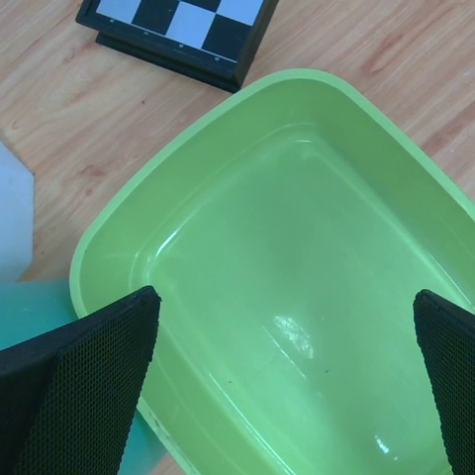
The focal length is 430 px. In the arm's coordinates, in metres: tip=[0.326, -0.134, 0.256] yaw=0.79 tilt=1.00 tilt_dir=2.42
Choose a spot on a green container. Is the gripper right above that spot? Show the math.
Green container: pixel (289, 220)
Spot straight below the gripper: (313, 295)
Error right in the picture ≈ -0.023 m
Error up in the picture ≈ 0.069 m
Picture right, in the arm's axes = (cos(yaw), sin(yaw)) = (cos(0.79), sin(0.79)) = (0.704, 0.710)
Picture up, in the arm's axes = (-sin(yaw), cos(yaw)) = (-0.710, 0.704)
Move = error right × picture right + error up × picture up = -0.023 × (0.704, 0.710) + 0.069 × (-0.710, 0.704) = (-0.065, 0.032) m
New position = tip + move = (0.326, -0.134) + (-0.065, 0.032) = (0.261, -0.102) m
Distance to move = √((-0.065)² + 0.032²) = 0.072 m
Lined up (within 0.02 m)? 0.072 ≥ 0.02, so no
